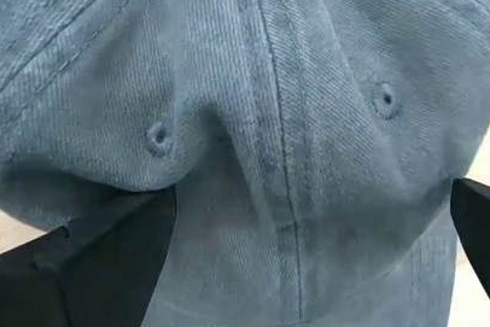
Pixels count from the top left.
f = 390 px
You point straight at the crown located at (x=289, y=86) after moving 0.8 cm to the left and 3.5 cm up.
